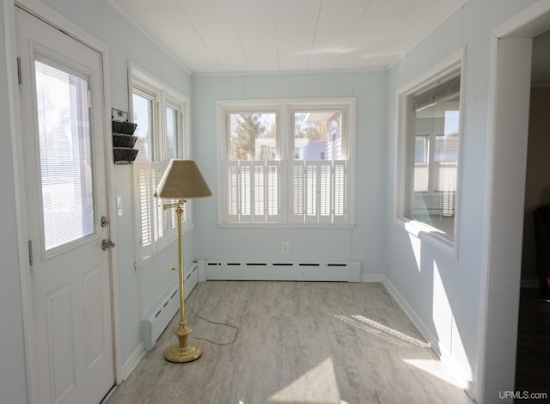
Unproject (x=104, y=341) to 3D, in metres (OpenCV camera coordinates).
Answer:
(-1.06, 0.87, 2.27)

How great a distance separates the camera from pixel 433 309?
288 centimetres

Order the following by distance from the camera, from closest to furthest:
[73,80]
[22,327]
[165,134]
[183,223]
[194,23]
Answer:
[22,327]
[73,80]
[194,23]
[165,134]
[183,223]

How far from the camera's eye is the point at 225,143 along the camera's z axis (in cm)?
442

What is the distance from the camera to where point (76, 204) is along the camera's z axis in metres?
1.99

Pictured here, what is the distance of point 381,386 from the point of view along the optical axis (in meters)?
2.38

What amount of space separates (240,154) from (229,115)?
1.59ft

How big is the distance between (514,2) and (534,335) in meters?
2.67

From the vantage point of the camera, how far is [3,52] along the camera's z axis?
1.44 meters

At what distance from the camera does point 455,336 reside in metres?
2.49

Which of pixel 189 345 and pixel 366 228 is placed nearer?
pixel 189 345

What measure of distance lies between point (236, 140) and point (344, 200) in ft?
4.88

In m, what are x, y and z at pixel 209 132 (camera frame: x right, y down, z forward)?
(-0.79, -0.83, 4.37)

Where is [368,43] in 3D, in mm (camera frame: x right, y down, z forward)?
(836, -1421, 3275)

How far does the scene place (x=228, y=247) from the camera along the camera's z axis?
4.50 metres

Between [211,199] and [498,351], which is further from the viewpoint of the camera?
[211,199]

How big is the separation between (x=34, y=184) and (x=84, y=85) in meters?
0.72

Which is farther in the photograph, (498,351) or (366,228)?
(366,228)

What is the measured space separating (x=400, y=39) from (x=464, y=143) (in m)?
1.32

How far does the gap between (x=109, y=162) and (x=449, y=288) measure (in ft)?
7.99

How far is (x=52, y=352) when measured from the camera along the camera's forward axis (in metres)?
1.77

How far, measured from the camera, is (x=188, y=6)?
245 cm

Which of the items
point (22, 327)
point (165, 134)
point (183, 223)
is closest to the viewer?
point (22, 327)
